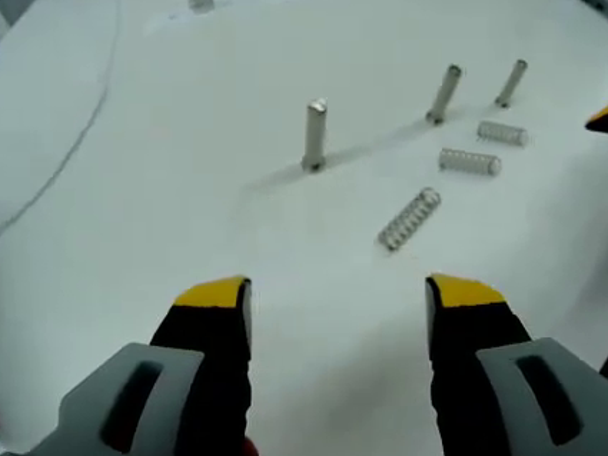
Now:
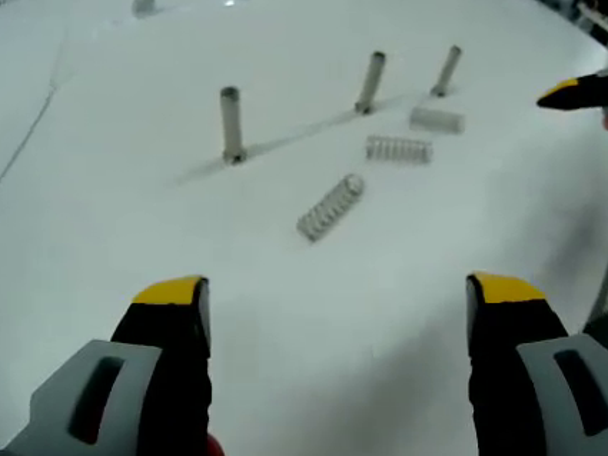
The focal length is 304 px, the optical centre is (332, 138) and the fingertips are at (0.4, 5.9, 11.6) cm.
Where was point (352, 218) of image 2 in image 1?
[427, 229]
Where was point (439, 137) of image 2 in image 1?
[504, 151]
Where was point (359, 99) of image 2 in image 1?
[431, 110]
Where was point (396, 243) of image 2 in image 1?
[467, 255]
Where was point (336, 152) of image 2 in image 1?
[411, 163]
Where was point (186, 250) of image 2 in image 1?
[263, 258]
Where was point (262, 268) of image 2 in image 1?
[343, 278]
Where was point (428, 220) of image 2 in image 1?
[494, 234]
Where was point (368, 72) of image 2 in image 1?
[442, 85]
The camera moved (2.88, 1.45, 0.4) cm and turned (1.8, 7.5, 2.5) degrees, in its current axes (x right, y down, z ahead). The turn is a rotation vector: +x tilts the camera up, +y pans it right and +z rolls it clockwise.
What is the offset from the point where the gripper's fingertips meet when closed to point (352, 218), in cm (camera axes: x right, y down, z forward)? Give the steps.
In image 1: (427, 229)
Lens distortion: too large to triangulate
Depth ≈ 19.3 cm
Right of the camera = (x - centre x) × depth / focal length = (352 - 332) × 19.3 / 304 = 1.3 cm
Down from the camera = (y - centre y) × depth / focal length = (218 - 138) × 19.3 / 304 = 5.1 cm
Offset = (right, down, depth) - fingertips = (1.3, 5.1, 19.3) - (0.4, 5.9, 11.6) = (0.9, -0.8, 7.7) cm
Between the fingers? no
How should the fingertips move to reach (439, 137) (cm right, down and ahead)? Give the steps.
In image 1: (504, 151)
Lens distortion: too large to triangulate
Depth ≈ 26.7 cm
Right of the camera ≈ 9.8 cm
Down from the camera ≈ -0.1 cm
Offset = (right, down, depth) - fingertips = (9.8, -0.1, 26.7) - (0.4, 5.9, 11.6) = (9.4, -6.0, 15.1) cm
Between the fingers? no
